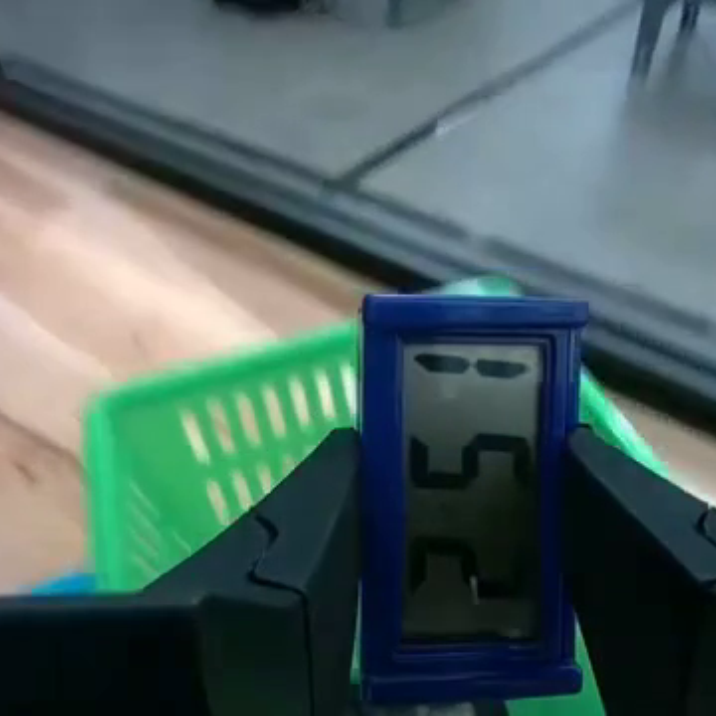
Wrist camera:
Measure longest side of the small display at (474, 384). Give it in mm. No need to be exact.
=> About 46 millimetres.
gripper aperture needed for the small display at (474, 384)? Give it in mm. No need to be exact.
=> My estimate is 20 millimetres.
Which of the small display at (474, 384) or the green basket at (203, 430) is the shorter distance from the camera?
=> Should be the small display.
